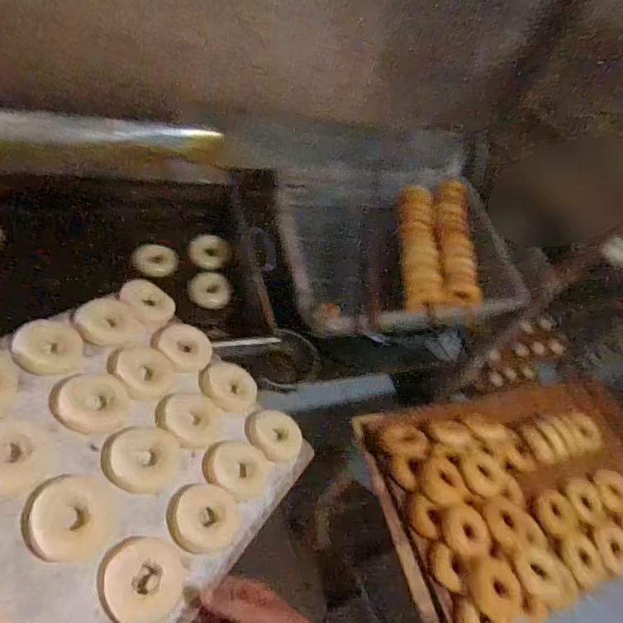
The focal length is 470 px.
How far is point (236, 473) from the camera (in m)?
0.660
